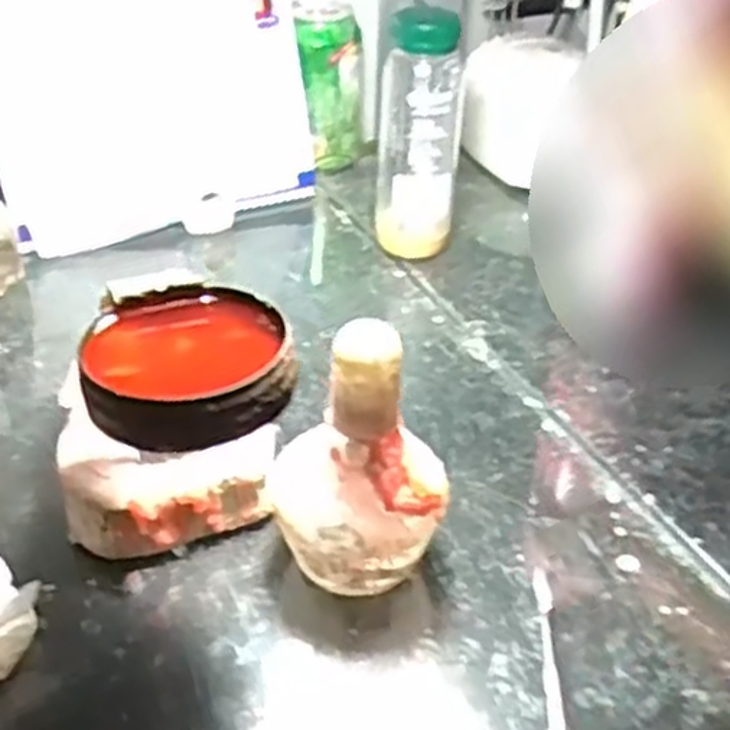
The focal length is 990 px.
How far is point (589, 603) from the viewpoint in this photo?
434 millimetres

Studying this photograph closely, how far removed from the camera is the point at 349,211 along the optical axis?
0.721 m

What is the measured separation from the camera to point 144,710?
0.384 meters

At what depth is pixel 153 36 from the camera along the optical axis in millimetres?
650

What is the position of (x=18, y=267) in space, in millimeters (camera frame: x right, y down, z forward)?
(-215, -60, 619)

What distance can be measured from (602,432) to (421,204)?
0.201m

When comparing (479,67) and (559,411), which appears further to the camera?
(479,67)

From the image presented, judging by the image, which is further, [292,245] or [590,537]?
[292,245]

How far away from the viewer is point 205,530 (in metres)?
0.454

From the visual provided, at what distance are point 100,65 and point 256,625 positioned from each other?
394mm

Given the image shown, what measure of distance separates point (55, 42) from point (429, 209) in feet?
0.838

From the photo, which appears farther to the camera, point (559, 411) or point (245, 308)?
point (559, 411)

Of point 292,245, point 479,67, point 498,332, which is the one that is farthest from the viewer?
point 479,67

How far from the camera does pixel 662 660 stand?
0.413 metres

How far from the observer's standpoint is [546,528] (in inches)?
18.49

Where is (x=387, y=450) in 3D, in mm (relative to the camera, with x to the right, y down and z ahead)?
(9, 35, 398)

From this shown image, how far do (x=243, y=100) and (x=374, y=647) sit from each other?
0.407 metres

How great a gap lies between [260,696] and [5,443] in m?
0.201

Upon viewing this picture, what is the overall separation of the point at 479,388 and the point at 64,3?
352mm

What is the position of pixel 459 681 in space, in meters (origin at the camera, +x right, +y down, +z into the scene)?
(0.039, 0.129, 0.399)

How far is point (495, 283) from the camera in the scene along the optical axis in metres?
0.647

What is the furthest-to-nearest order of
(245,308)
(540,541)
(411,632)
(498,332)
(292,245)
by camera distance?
(292,245)
(498,332)
(540,541)
(411,632)
(245,308)

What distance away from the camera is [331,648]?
413mm
